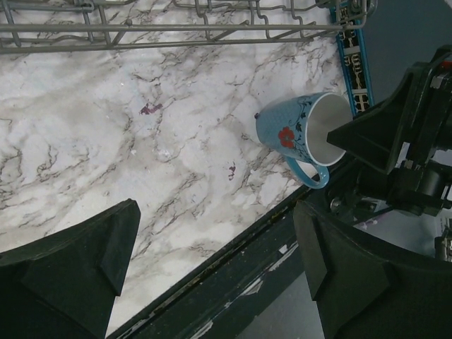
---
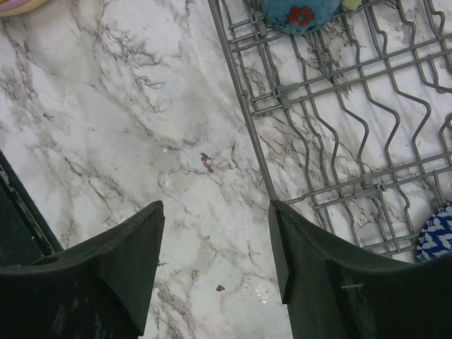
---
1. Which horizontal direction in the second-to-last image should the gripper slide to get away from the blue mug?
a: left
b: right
a: left
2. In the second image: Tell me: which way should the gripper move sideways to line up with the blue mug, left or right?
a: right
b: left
a: right
